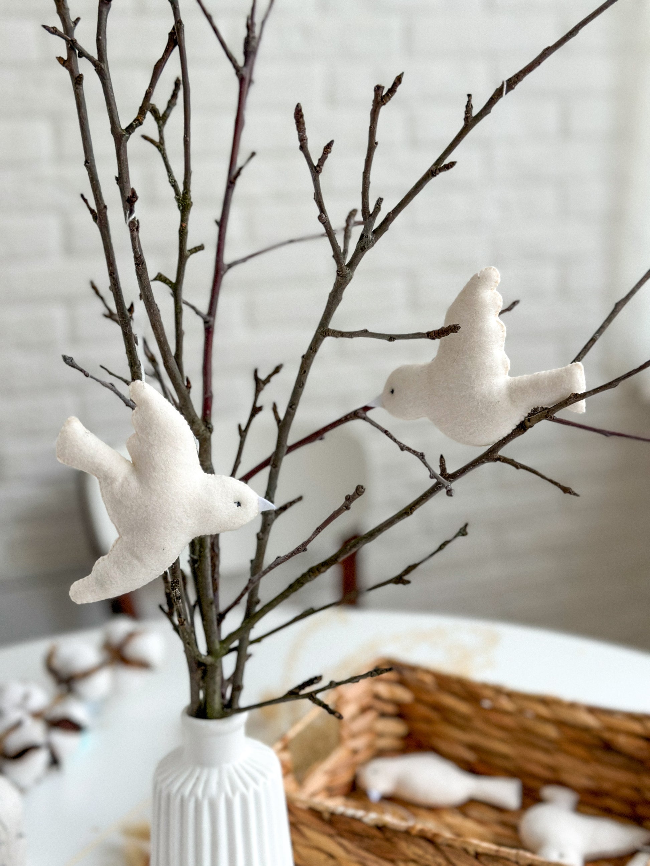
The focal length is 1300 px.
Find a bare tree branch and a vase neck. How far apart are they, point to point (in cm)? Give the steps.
Bare tree branch: at (360, 592), depth ≈ 73.8 cm
Vase neck: at (214, 740), depth ≈ 69.1 cm
Difference in the image plane ≈ 10.7 cm
Depth difference = 73.8 - 69.1 = 4.7 cm
Distance = sqrt(difference in the image plane^2 + depth difference^2) = sqrt(10.7^2 + 4.7^2) = 11.7 cm
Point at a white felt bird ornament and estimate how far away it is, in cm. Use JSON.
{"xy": [152, 495], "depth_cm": 57.7}
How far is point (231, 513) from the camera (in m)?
0.58
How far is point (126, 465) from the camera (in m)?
0.58
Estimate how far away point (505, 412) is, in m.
0.61
